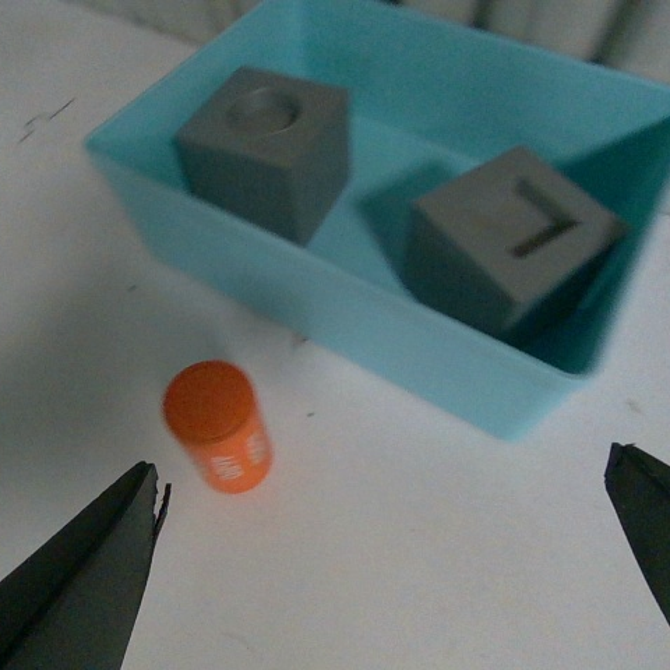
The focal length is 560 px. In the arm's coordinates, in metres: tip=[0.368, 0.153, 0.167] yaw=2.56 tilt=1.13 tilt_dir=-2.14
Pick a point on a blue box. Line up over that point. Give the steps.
Blue box: at (408, 76)
Where the gripper would land: (334, 634)
Offset right in the image ≈ 0.060 m
Offset up in the image ≈ 0.390 m
Image right, in the arm's axes = (cos(yaw), sin(yaw)) = (cos(2.56), sin(2.56)) = (-0.836, 0.549)
Image up, in the arm's axes = (-sin(yaw), cos(yaw)) = (-0.549, -0.836)
Move = offset right · image right + offset up · image up = 0.060 · (-0.836, 0.549) + 0.390 · (-0.549, -0.836) = (-0.264, -0.293) m
New position = tip + move = (0.368, 0.153) + (-0.264, -0.293) = (0.104, -0.140) m
Length of the move = √((-0.264)² + (-0.293)²) = 0.394 m
Lined up to begin with (within 0.02 m)? 0.394 ≥ 0.02, so no
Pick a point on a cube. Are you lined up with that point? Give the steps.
Cube: at (263, 150)
Where the gripper would land: (334, 634)
Offset right in the image ≈ -0.047 m
Offset up in the image ≈ 0.268 m
Image right, in the arm's axes = (cos(yaw), sin(yaw)) = (cos(2.56), sin(2.56)) = (-0.836, 0.549)
Image up, in the arm's axes = (-sin(yaw), cos(yaw)) = (-0.549, -0.836)
Move = offset right · image right + offset up · image up = -0.047 · (-0.836, 0.549) + 0.268 · (-0.549, -0.836) = (-0.108, -0.250) m
New position = tip + move = (0.368, 0.153) + (-0.108, -0.250) = (0.260, -0.097) m
Length of the move = √((-0.108)² + (-0.250)²) = 0.272 m
Lined up (within 0.02 m)? 0.272 ≥ 0.02, so no
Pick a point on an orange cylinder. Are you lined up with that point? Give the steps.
Orange cylinder: at (210, 405)
Where the gripper would land: (334, 634)
Offset right in the image ≈ -0.062 m
Offset up in the image ≈ 0.089 m
Image right, in the arm's axes = (cos(yaw), sin(yaw)) = (cos(2.56), sin(2.56)) = (-0.836, 0.549)
Image up, in the arm's axes = (-sin(yaw), cos(yaw)) = (-0.549, -0.836)
Move = offset right · image right + offset up · image up = -0.062 · (-0.836, 0.549) + 0.089 · (-0.549, -0.836) = (0.003, -0.108) m
New position = tip + move = (0.368, 0.153) + (0.003, -0.108) = (0.371, 0.045) m
Length of the move = √(0.003² + (-0.108)²) = 0.108 m
Lined up (within 0.02 m)? 0.108 ≥ 0.02, so no
